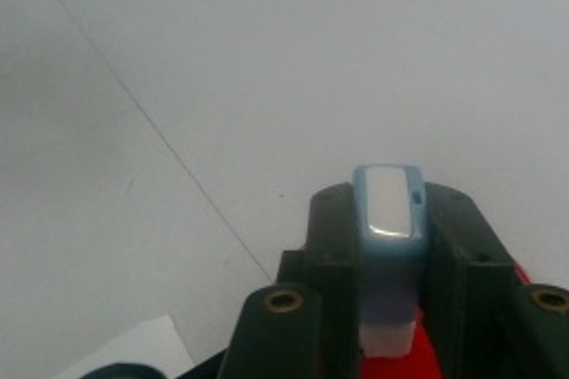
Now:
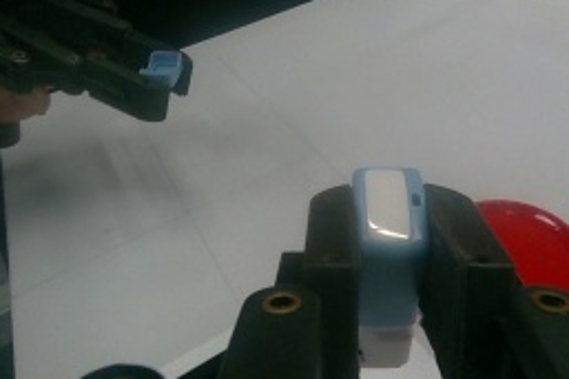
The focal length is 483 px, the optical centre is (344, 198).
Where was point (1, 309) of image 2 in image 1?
out of view
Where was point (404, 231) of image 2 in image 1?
moved
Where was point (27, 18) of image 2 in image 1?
out of view
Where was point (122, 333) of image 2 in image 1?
out of view
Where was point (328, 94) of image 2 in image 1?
[171, 12]
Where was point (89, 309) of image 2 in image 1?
out of view
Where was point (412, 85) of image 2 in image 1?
[296, 4]
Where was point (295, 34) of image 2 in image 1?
out of view
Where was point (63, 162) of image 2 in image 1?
out of view
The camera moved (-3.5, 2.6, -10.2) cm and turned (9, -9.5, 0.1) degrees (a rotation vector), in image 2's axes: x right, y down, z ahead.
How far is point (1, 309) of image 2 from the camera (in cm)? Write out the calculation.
Same point in image 1: out of view, so can't triangulate
Depth by eye ≈ 114.7 cm
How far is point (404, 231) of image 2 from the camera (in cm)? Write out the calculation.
Same point in image 1: it moved, so can't triangulate
Depth by eye ≈ 8.0 cm
